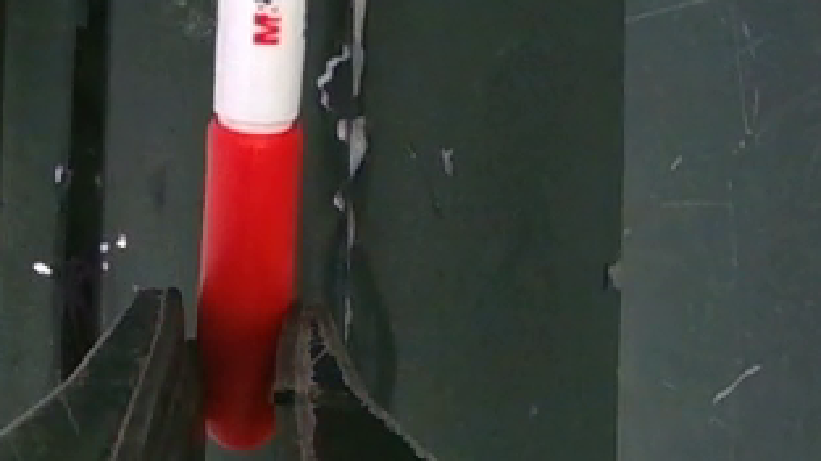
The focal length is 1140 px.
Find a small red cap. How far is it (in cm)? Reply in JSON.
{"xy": [253, 162], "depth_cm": 13.1}
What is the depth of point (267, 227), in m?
0.134
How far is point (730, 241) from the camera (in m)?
0.296
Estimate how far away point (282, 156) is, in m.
0.132
